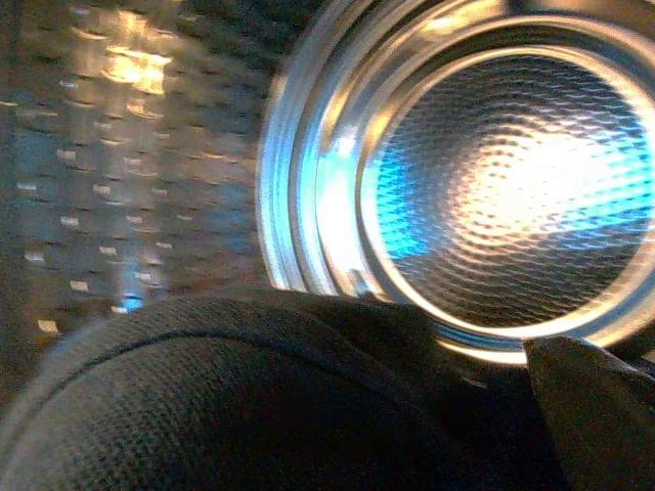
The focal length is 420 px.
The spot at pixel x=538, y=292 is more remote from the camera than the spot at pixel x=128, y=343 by 14.3 in.
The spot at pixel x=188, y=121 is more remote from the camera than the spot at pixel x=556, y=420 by 14.2 in.
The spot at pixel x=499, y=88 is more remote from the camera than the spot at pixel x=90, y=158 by 2.7 in.
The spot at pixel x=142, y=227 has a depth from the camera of 16.5 in.
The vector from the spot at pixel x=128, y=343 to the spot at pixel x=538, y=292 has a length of 17.1 in.
